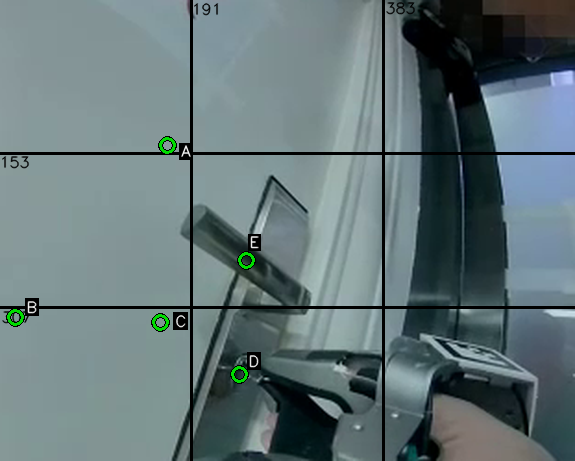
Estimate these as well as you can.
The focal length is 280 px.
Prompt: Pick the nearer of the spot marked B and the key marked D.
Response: spot marked B

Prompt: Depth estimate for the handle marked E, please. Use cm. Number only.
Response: 18.8

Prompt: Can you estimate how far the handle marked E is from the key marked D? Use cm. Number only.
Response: 11.6

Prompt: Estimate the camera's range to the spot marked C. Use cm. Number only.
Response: 19.0

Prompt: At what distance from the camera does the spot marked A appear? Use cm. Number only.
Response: 22.9

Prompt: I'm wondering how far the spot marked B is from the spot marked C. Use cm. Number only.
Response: 10.3

